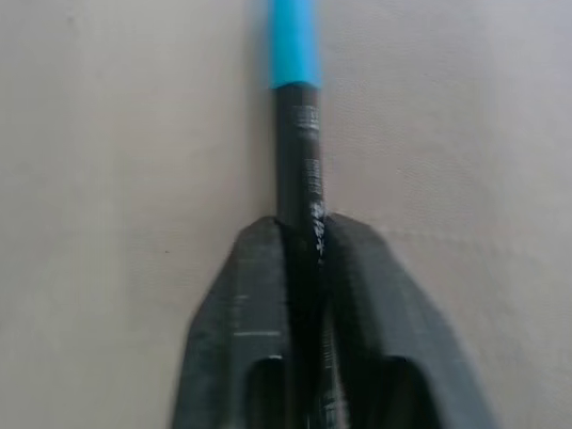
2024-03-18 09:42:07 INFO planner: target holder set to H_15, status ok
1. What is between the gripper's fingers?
A slim pen-like object
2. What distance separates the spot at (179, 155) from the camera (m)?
0.11 m
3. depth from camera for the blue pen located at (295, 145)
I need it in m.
0.10 m
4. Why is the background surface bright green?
The background surface isn't green; it is a plain beige-grey.
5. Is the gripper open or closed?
Closed on an object
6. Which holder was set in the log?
The target holder was set to H_15.
